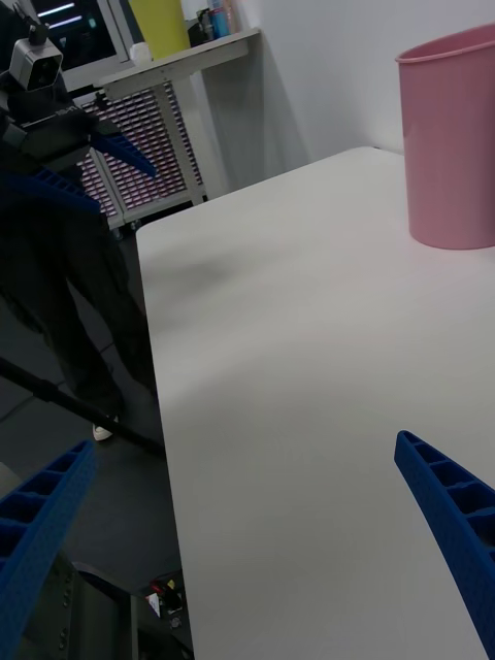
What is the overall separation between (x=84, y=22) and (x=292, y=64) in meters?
2.659

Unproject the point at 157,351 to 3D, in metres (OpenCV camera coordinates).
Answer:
(-0.110, 0.023, 0.516)

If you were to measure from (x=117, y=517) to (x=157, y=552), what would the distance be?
0.632ft

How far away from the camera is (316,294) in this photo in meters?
0.521

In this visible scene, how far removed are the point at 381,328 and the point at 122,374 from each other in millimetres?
1541

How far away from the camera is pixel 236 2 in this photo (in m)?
1.468

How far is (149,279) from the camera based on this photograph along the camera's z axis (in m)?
0.696

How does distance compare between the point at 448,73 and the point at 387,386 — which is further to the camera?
the point at 448,73

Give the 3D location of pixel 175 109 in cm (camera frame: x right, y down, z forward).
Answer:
(-48.9, -161.4, 290.5)

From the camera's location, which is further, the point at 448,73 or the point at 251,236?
the point at 251,236

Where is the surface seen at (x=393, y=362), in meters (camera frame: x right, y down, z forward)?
(0.145, 0.029, 0.392)

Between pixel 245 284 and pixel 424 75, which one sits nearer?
pixel 424 75

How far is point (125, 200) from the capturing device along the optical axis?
3.457 metres

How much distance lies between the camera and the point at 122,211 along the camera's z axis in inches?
136.69

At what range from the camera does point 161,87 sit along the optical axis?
2.585 meters

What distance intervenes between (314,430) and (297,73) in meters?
1.249

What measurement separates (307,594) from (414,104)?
49.1cm

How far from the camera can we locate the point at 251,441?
1.184 ft

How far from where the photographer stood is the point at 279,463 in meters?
0.335

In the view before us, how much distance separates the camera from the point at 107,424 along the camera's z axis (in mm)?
1272

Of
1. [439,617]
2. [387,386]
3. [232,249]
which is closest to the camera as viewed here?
[439,617]

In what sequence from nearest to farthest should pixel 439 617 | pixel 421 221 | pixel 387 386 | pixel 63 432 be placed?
pixel 439 617 → pixel 387 386 → pixel 421 221 → pixel 63 432

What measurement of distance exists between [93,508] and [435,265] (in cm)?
122.0
